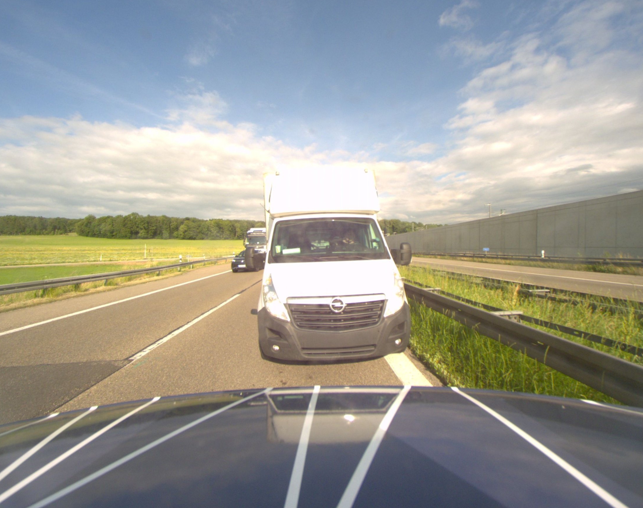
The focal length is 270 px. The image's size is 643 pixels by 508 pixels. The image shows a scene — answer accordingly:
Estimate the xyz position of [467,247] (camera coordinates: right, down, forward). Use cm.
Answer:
(2329, -103, 4301)

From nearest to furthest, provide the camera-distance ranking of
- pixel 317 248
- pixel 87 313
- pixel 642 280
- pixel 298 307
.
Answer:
pixel 298 307
pixel 317 248
pixel 87 313
pixel 642 280

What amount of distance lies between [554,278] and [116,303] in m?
20.5

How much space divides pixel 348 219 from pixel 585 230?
31019 millimetres

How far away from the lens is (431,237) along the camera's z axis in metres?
55.7

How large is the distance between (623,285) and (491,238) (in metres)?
27.7

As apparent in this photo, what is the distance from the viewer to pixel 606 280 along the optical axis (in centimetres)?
1347

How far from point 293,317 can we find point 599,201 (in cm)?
3206

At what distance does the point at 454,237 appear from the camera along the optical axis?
154 ft

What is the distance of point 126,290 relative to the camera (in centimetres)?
1256

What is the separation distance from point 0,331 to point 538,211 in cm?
3957

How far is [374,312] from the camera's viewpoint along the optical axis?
3070 millimetres

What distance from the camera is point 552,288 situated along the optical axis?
431 inches

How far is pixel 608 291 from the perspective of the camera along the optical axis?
32.7 feet

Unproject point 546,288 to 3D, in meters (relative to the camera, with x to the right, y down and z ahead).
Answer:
(9.21, 1.38, 11.10)

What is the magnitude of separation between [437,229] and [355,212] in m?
53.8

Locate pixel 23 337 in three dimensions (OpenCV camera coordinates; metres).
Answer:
(-6.43, 1.79, 5.69)

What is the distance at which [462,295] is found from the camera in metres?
6.66

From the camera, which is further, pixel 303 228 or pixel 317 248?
pixel 317 248

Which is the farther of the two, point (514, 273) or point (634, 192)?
point (634, 192)

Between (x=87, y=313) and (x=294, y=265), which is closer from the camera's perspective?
(x=294, y=265)

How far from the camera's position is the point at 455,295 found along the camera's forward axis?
6.32 m

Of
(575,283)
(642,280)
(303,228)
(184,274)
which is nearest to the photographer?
(303,228)
